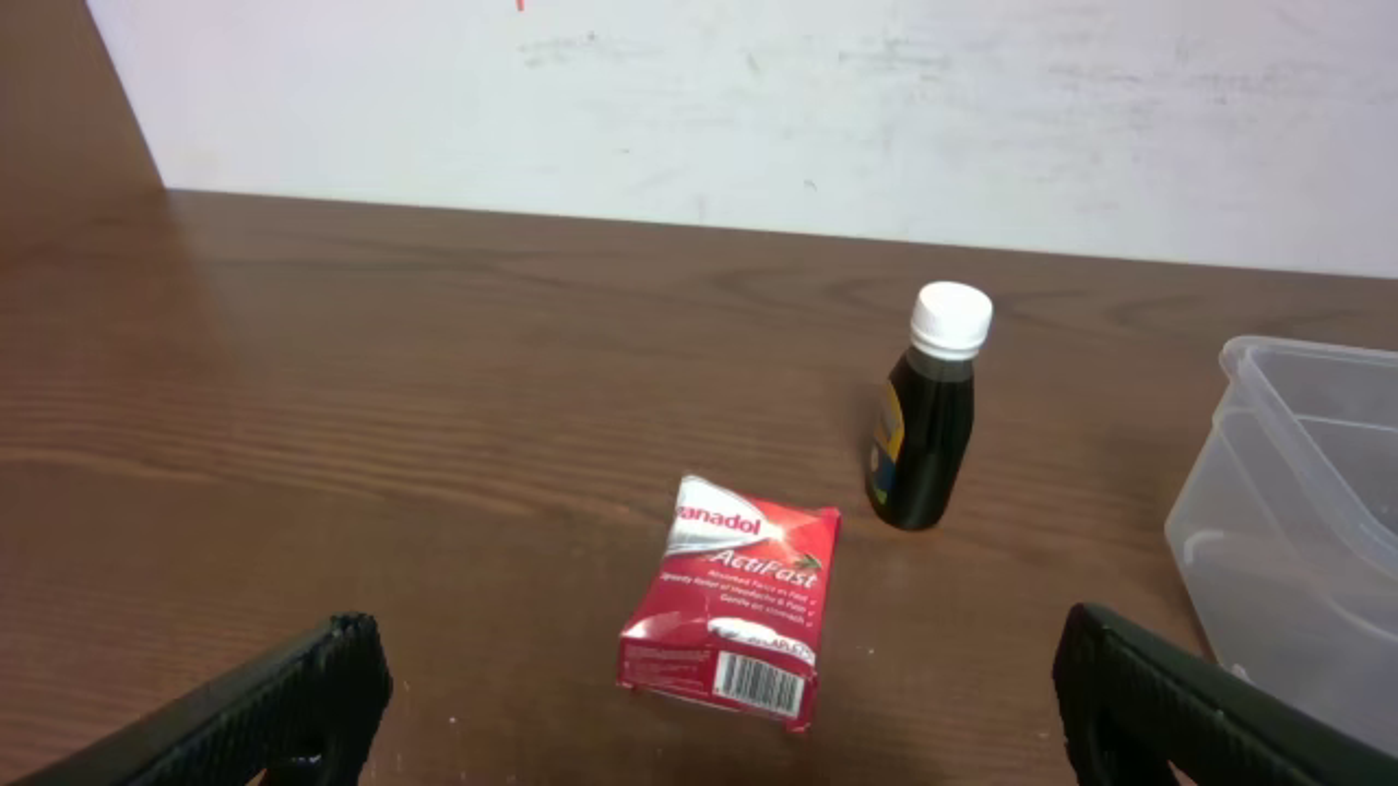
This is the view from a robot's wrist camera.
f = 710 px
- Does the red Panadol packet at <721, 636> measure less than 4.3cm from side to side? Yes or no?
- No
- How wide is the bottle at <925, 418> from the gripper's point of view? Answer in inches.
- Roughly 1.5in.
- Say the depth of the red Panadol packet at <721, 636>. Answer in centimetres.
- Somewhere near 24.1cm.
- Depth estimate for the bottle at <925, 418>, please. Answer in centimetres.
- About 29.0cm.
